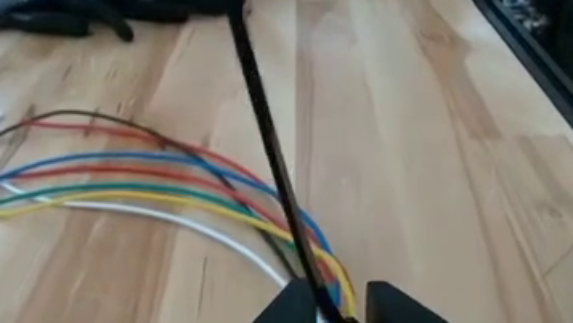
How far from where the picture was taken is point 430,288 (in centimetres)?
18.6

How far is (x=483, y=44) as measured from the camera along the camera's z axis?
0.362 meters

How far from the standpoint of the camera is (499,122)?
0.906ft

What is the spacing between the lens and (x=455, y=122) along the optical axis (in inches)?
11.03

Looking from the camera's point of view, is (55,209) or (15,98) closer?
(55,209)

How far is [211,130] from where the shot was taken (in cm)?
29.2

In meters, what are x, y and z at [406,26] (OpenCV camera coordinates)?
(0.090, -0.100, 0.398)

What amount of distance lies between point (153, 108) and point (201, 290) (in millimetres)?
155

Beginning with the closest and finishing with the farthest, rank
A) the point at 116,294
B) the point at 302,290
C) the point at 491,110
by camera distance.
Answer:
the point at 302,290
the point at 116,294
the point at 491,110

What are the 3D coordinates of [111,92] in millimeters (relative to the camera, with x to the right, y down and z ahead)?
(-112, -44, 341)

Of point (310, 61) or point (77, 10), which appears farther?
point (77, 10)

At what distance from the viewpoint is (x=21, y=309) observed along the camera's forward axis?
0.630ft

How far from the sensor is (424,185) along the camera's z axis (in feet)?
0.776

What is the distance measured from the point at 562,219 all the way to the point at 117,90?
26.6 centimetres

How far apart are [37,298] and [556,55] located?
1.718 ft

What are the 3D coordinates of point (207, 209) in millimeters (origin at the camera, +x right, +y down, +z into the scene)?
(-35, 22, 234)

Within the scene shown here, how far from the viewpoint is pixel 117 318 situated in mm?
185

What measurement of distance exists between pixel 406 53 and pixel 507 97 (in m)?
0.082

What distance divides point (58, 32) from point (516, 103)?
0.348 metres

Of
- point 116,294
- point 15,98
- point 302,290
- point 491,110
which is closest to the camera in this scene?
point 302,290

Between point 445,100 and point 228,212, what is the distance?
14.8 centimetres

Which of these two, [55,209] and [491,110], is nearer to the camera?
[55,209]

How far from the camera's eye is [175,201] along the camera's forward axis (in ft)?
0.789
